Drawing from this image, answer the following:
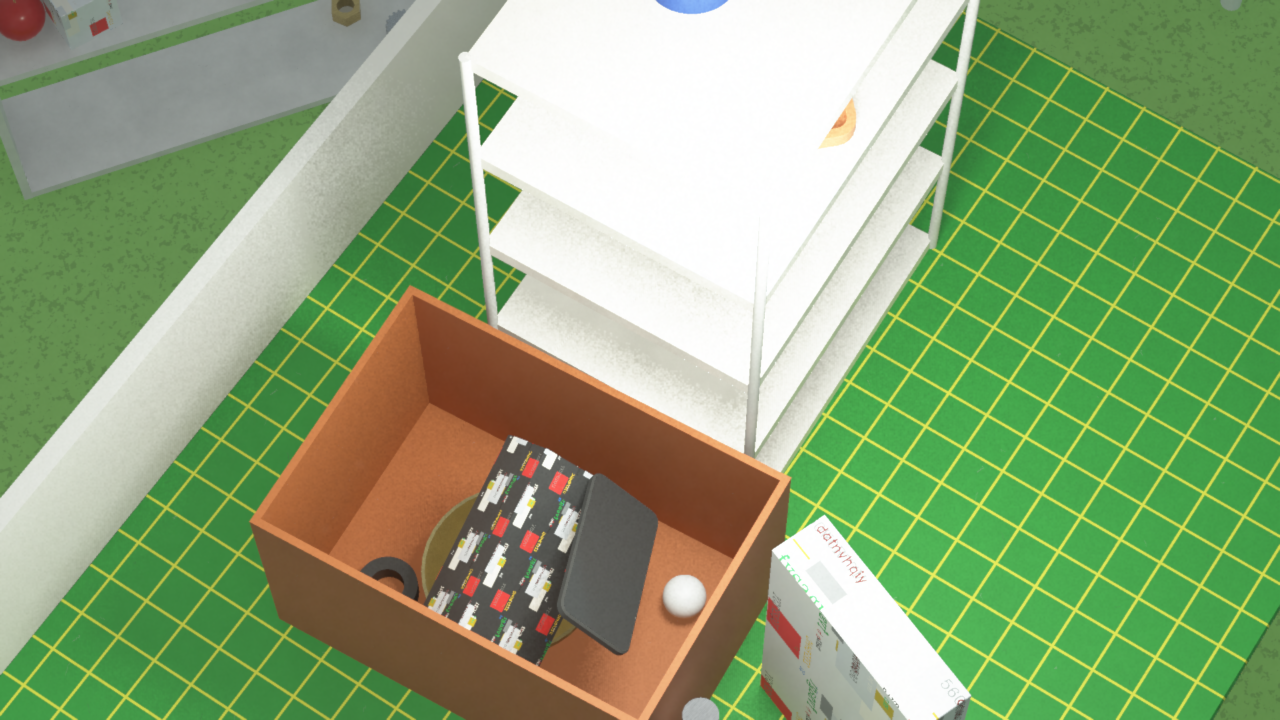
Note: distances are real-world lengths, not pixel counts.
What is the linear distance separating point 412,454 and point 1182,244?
2.536 ft

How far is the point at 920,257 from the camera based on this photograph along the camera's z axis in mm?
2818

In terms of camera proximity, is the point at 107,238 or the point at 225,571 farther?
the point at 107,238

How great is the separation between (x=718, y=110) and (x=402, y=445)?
0.66 meters

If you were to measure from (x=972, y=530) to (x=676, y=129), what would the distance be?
662 mm

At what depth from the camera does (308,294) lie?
281.7cm

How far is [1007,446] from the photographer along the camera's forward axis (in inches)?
107.88

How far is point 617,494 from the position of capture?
253.4cm

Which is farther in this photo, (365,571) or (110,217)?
(110,217)

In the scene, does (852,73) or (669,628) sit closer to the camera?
(852,73)

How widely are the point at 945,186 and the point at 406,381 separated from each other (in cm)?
53.4

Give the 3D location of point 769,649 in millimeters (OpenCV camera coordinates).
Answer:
(112, 251, 2536)

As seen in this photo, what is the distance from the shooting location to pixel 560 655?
104.12 inches

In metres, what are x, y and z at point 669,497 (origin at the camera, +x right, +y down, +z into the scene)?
(0.027, 0.124, 2.644)

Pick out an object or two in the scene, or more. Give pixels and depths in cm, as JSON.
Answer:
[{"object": "phone", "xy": [608, 565], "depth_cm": 248.6}]

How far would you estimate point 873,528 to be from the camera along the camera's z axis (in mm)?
2703

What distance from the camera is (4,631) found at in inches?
102.38

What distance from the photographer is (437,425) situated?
2.75m
